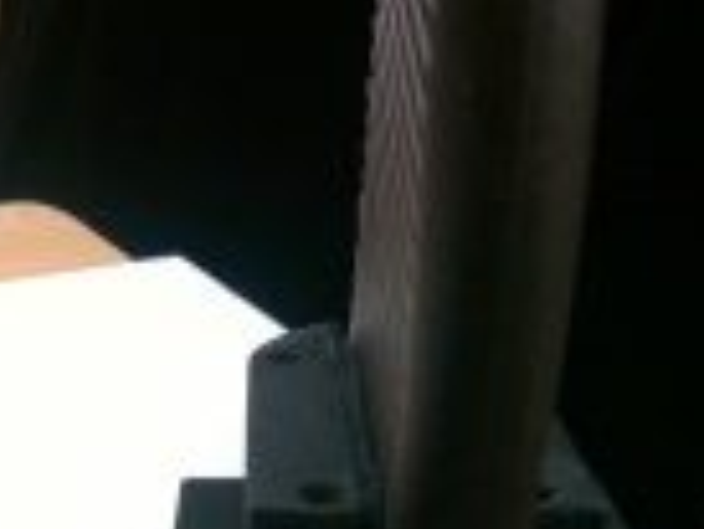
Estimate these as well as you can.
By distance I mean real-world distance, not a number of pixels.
The straight-line distance between the spot at pixel <69, 423> and the spot at pixel <95, 387> is 0.03 m.
Out of the spot at pixel <95, 387> and the spot at pixel <603, 238>, the one further from the camera is the spot at pixel <603, 238>.
Depth comparison of the spot at pixel <336, 136> and the spot at pixel <69, 423>: the farther is the spot at pixel <336, 136>.
The distance from the camera to the spot at pixel <624, 480> is 1.22 m.
Between the spot at pixel <89, 53> and the spot at pixel <233, 346>, the one that lies farther from the camera is the spot at pixel <89, 53>.
The vector from the spot at pixel <336, 136> to the spot at pixel <233, 346> has a length of 0.82 m.
